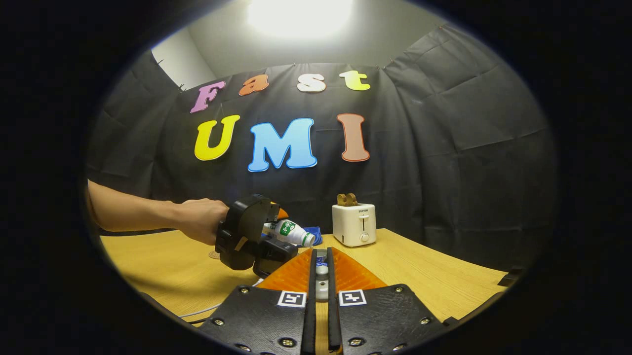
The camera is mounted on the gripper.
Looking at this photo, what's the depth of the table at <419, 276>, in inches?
~8.4 in.
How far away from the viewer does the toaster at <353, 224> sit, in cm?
~50.0 cm.
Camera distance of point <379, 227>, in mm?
~727 mm.
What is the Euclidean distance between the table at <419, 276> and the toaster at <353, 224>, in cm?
~30.6 cm.
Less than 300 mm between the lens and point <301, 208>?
Nope.
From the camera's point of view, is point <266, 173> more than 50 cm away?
Yep.
